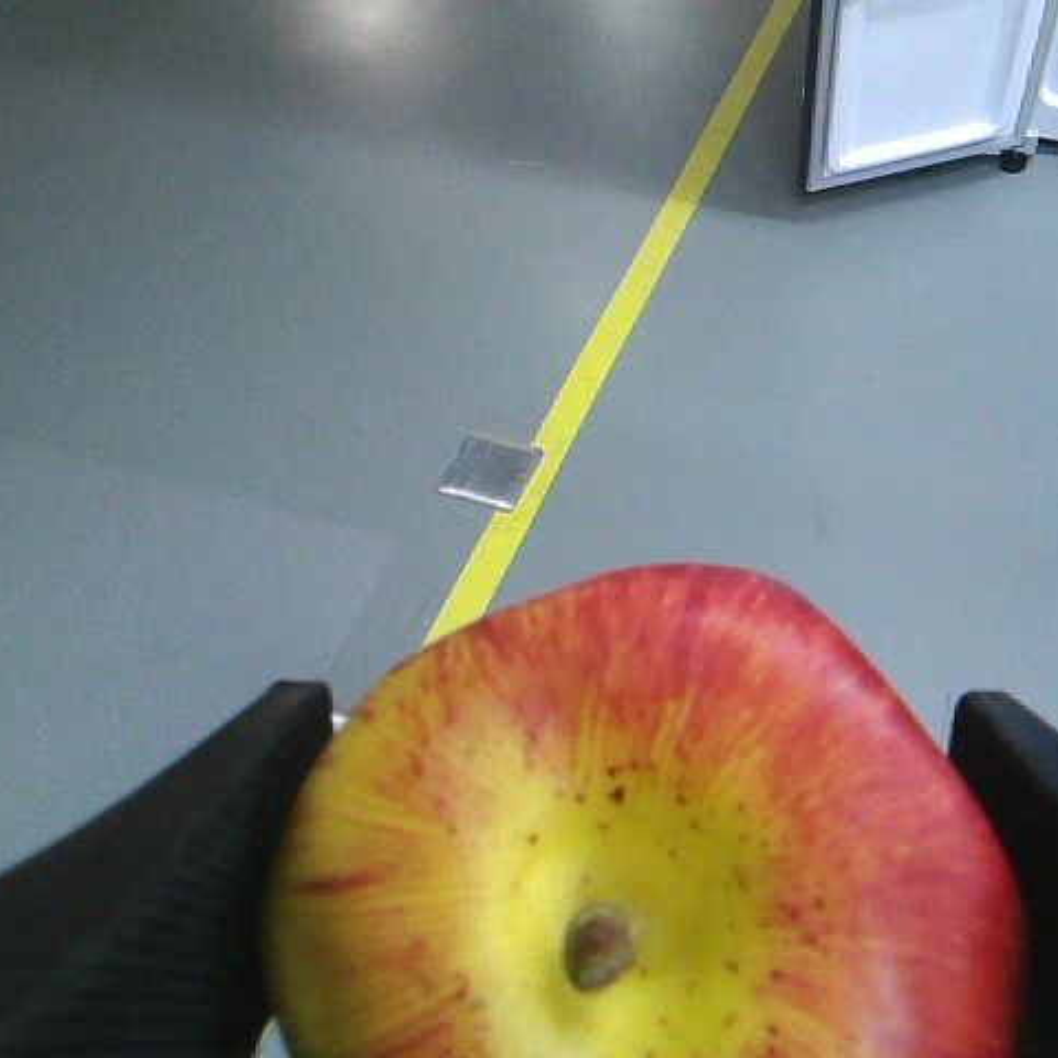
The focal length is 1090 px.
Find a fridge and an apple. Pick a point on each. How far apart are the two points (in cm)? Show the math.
Fridge: at (918, 82), depth: about 167.6 cm
Apple: at (638, 821), depth: about 10.3 cm
Offset in the image plane: about 78.2 cm
Depth offset = 167.6 - 10.3 = 157.3 cm
Distance = sqrt(offset in the image plane^2 + depth offset^2) = sqrt(78.2^2 + 157.3^2) = 175.7 cm
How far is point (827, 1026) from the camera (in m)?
0.091
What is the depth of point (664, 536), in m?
1.434
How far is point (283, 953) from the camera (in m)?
0.098
